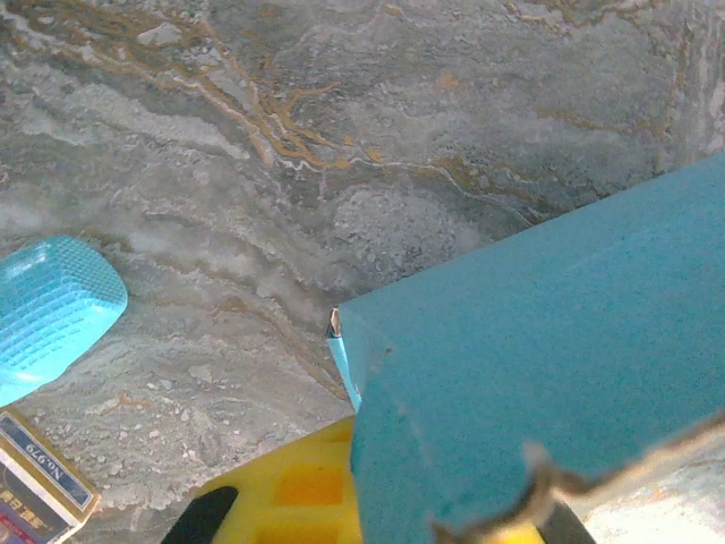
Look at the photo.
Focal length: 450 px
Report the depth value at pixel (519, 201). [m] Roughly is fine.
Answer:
roughly 0.22 m
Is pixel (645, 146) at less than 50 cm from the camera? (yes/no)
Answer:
yes
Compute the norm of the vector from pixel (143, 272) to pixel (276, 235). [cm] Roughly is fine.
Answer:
roughly 6 cm
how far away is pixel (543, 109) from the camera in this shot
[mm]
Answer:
roughly 213 mm
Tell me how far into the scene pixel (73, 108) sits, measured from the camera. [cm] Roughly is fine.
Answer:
roughly 18 cm
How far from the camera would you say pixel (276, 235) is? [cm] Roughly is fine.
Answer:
roughly 20 cm
